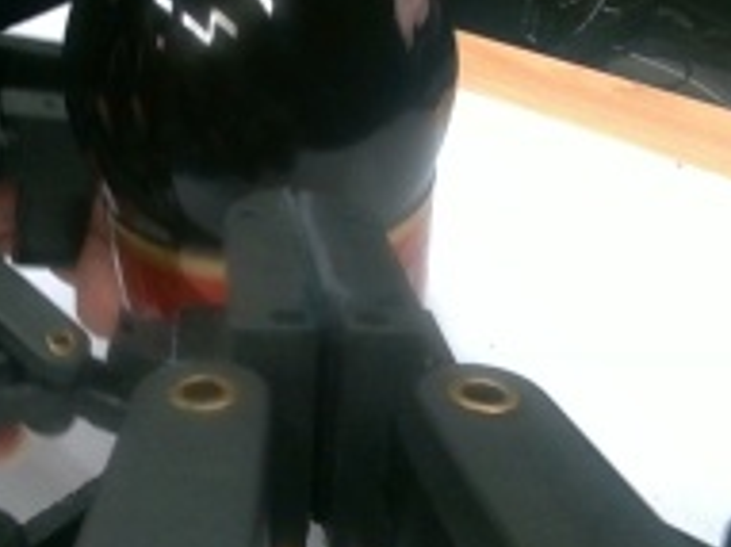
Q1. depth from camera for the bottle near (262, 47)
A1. 11.4 centimetres

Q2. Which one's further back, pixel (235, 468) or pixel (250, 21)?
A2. Pixel (250, 21)

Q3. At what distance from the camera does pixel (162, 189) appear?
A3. 12.3 centimetres

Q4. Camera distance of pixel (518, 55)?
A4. 52.4 centimetres

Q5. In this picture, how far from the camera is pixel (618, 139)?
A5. 45.1 centimetres

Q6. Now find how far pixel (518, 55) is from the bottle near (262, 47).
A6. 43.6 centimetres

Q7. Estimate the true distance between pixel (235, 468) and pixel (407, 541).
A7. 2.6 centimetres

